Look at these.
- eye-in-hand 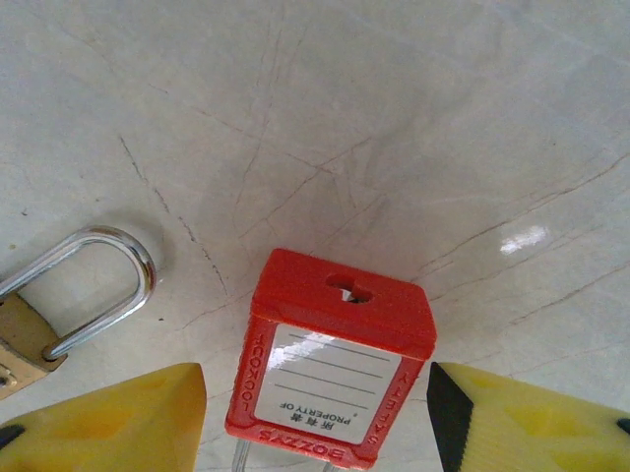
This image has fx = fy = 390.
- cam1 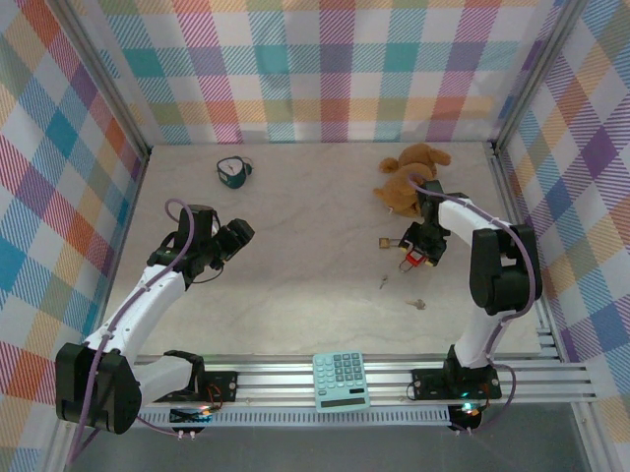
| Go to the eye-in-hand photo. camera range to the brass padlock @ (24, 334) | 11 cm |
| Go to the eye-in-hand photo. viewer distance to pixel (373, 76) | 8 cm |
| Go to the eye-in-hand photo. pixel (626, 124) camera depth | 8 cm |
